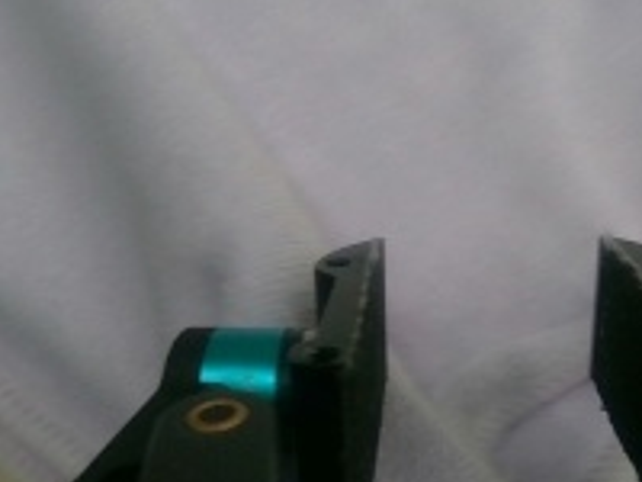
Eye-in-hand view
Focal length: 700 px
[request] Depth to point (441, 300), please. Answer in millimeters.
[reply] around 141 mm
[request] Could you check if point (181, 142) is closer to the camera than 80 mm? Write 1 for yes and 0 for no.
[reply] 0
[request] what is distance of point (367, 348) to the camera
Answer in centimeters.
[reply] around 8.4 cm
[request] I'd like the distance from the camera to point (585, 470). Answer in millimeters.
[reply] around 108 mm
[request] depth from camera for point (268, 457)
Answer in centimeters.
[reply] around 6.2 cm
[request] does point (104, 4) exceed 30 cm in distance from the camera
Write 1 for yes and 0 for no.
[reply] 0
